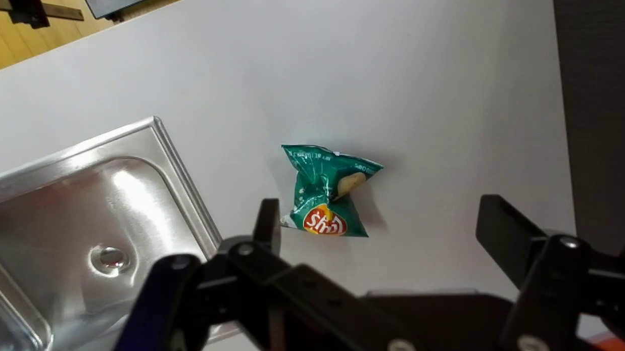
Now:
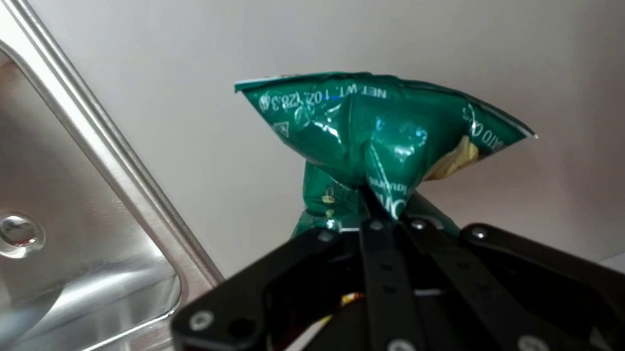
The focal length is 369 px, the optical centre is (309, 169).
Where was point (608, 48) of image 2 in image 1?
[483, 185]
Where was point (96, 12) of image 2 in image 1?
[208, 155]
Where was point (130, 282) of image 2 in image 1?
hidden
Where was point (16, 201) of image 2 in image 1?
[119, 239]
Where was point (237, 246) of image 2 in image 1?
hidden
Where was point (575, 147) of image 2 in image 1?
[468, 236]
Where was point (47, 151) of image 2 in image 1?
[147, 210]
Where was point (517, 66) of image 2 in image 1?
[432, 192]
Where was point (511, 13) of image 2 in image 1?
[428, 166]
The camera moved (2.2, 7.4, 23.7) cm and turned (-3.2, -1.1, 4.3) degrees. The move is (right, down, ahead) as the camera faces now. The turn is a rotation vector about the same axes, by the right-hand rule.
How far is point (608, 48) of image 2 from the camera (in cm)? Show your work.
Same point in image 1: (483, 185)
Lens distortion: small
Corrected for the turn = (483, 185) rotated by (3.2, 1.1, -4.3) degrees = (492, 151)
Shift in x = 492 − 608 = -116 px
Pixels from centre = 492 − 309 = 183 px
Depth = (focal length × move right − pixels from centre × move ahead) ÷ shift = (369 × 2.2 − 183 × 23.7) ÷ (-116) = (811.8 − 4337.1) ÷ (-116) = -3525.3 ÷ (-116) = 30.4 cm
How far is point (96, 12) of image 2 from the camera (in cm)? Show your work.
Same point in image 1: (208, 155)
Lens distortion: small
Corrected for the turn = (208, 155) rotated by (3.2, 1.1, -4.3) degrees = (214, 142)
Shift in y = 142 − 12 = 130 px
Pixels from centre = 142 − 169 = -27 px
Depth = (focal length × move down − pixels from centre × move ahead) ÷ shift = (369 × 7.4 − (-27) × 23.7) ÷ 130 = (2730.6 − (-639.9)) ÷ 130 = 3370.5 ÷ 130 = 25.9 cm
